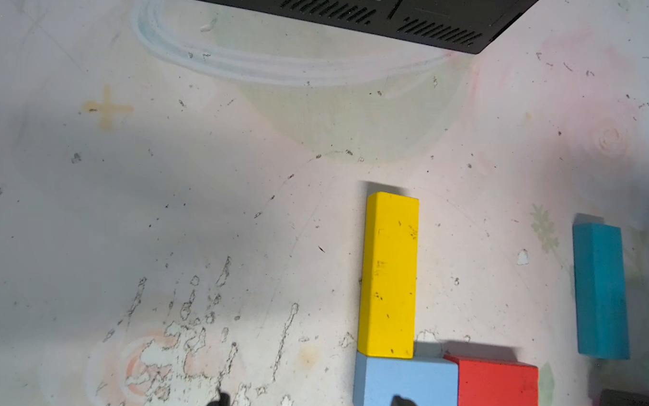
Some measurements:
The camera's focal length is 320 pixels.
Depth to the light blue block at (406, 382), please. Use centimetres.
18.2 cm
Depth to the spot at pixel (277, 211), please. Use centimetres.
19.1 cm
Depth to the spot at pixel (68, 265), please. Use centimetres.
15.6 cm
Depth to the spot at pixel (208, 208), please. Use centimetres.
18.0 cm
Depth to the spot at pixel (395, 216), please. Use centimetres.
19.8 cm
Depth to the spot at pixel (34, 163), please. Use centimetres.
15.9 cm
